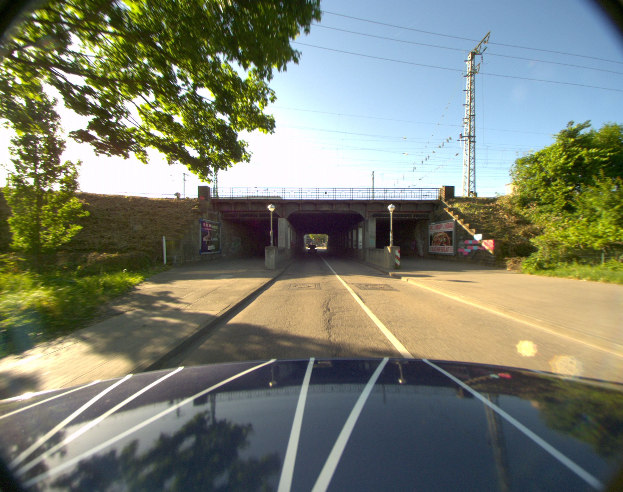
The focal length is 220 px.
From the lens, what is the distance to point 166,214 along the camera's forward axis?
16.5 meters

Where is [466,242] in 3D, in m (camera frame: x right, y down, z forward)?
(11.23, -0.40, 16.02)

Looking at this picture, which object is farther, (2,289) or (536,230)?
(536,230)

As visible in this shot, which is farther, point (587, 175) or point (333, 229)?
point (333, 229)

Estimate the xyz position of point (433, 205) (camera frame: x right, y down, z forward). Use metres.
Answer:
(11.40, -4.09, 20.69)

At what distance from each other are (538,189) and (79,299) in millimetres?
25232

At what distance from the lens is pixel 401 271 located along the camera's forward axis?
13440mm

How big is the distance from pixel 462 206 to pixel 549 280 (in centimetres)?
1072

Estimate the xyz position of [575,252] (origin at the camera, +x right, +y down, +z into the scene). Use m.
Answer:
(12.76, 0.22, 10.64)

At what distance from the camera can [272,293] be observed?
786 centimetres

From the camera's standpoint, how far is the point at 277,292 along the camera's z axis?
786 centimetres

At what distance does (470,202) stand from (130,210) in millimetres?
27082

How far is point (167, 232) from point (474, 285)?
17568mm

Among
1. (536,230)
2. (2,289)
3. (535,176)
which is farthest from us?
(535,176)

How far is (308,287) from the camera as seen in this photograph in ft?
29.0

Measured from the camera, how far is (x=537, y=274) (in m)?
10.2

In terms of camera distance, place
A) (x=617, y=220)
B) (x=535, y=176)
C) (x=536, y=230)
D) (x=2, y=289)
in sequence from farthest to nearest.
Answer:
(x=535, y=176) → (x=536, y=230) → (x=617, y=220) → (x=2, y=289)

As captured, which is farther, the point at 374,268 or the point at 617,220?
the point at 374,268

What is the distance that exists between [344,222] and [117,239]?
844 inches

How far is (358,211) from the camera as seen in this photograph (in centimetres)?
2069

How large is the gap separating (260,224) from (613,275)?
80.1 ft

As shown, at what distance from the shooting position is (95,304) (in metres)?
5.52

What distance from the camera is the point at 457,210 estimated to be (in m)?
18.0
